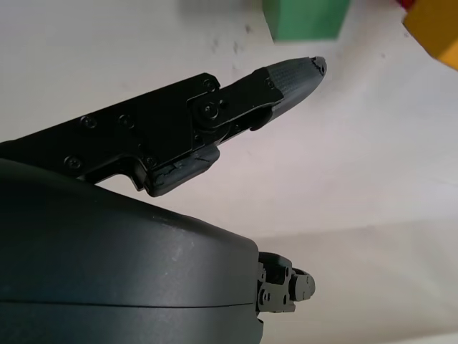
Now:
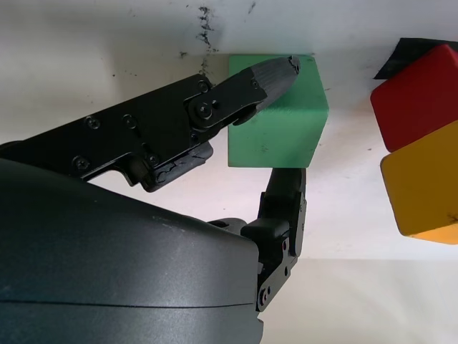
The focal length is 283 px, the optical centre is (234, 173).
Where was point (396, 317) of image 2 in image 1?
[423, 274]
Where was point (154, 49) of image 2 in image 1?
out of view
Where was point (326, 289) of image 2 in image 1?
[350, 256]
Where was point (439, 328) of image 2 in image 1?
out of view
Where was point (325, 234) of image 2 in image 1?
[344, 186]
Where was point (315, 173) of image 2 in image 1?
[332, 93]
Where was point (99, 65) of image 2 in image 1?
out of view
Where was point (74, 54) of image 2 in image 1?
out of view
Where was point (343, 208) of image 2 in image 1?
[359, 142]
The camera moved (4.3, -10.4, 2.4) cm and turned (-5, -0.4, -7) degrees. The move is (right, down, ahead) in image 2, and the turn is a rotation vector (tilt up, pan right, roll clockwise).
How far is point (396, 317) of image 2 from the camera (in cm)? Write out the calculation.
Same point in image 1: (423, 274)
Lens distortion: small
Corrected for the turn = (423, 274) rotated by (5, 0.4, 7) degrees = (408, 269)
Parallax in y = 269 - 317 = -48 px
Pixels from centre = 269 - 173 = 96 px
Depth = (focal length * move down - pixels from centre * move ahead) / parallax = (283 * (-10.4) - 96 * 2.4) / (-48) = (-2943.2 - 230.4) / (-48) = -3173.6 / (-48) = 66.1 cm
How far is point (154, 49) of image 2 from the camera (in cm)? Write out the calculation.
Same point in image 1: out of view, so can't triangulate
Estimated depth: about 15.4 cm
